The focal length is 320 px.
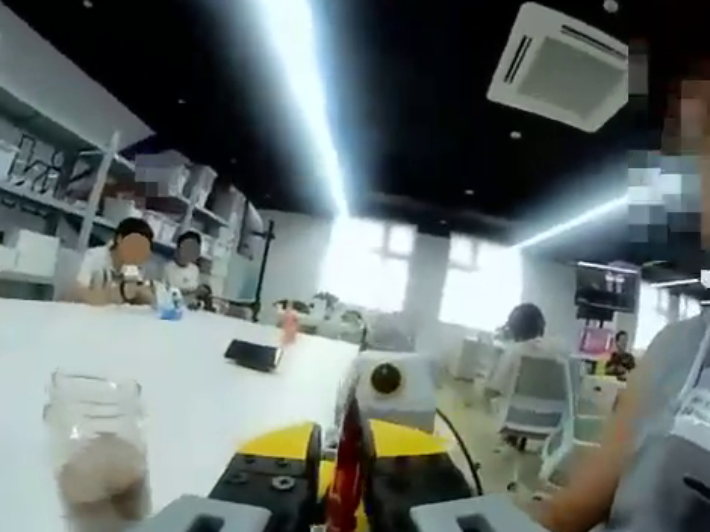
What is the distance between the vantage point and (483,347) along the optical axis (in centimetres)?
434.5

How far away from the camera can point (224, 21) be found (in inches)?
63.46

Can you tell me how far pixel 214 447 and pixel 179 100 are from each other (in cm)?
335.6

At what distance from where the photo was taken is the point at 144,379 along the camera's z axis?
0.531 m

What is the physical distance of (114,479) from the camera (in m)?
0.107

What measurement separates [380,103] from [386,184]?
170.9 centimetres

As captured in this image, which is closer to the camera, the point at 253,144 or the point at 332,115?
the point at 332,115

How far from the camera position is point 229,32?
1.726 meters

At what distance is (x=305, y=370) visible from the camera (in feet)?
3.204

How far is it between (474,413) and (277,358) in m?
2.824

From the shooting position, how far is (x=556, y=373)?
1352mm

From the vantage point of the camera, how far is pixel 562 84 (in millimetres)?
1481

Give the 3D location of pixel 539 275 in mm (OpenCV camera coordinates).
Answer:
(3149, 133, 4810)

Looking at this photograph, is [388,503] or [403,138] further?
[403,138]

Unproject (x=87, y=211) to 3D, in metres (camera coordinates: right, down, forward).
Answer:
(-2.054, -0.440, 1.790)

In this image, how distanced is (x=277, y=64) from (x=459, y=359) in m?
4.441

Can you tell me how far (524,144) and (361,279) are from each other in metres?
3.153

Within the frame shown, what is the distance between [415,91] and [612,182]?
236.3cm

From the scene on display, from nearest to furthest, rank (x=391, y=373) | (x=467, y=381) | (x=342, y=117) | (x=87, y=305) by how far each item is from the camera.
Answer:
(x=391, y=373), (x=87, y=305), (x=342, y=117), (x=467, y=381)

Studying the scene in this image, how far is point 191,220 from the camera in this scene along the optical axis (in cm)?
367.4

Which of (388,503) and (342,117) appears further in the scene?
(342,117)

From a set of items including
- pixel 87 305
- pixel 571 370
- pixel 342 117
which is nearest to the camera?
pixel 87 305

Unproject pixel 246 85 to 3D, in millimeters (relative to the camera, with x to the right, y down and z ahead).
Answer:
(-964, -1612, 2410)
